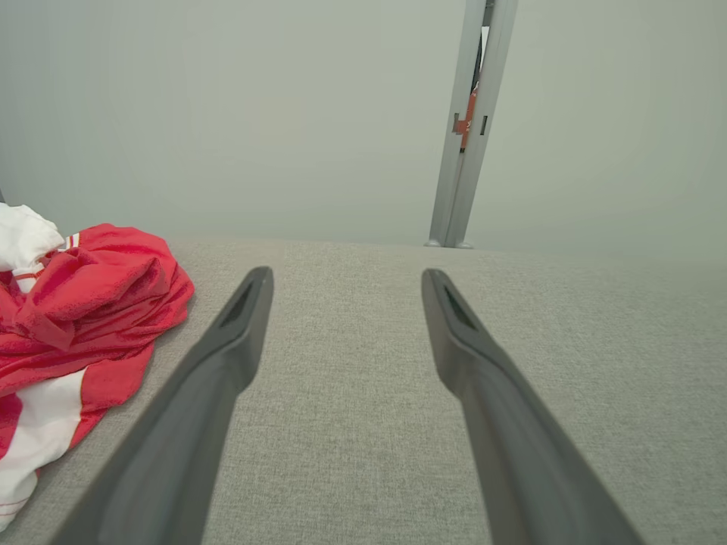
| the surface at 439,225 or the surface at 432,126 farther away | the surface at 439,225 |
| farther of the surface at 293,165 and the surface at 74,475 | the surface at 293,165 |
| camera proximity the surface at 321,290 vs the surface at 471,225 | the surface at 321,290 |
